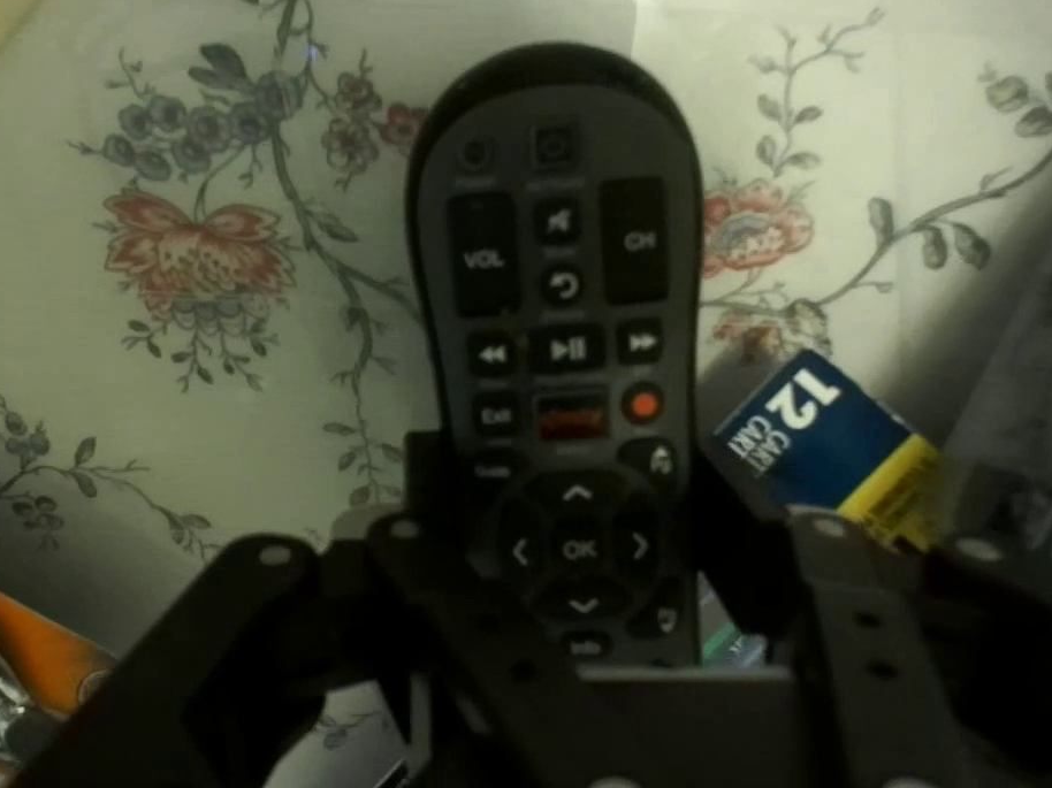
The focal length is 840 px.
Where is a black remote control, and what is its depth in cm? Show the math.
Pixel: (555, 174)
Edge pixels: (434, 354), (694, 356)
Apparent size = sqrt((694 - 434)**2 + (356 - 354)**2) = 260 px
Actual size ~ 4.4 cm
Depth = focal length * actual size / apparent size = 840 * 4.4 / 260 = 14.2 cm
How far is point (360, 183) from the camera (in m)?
0.17
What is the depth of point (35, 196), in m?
0.17
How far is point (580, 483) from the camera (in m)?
0.15
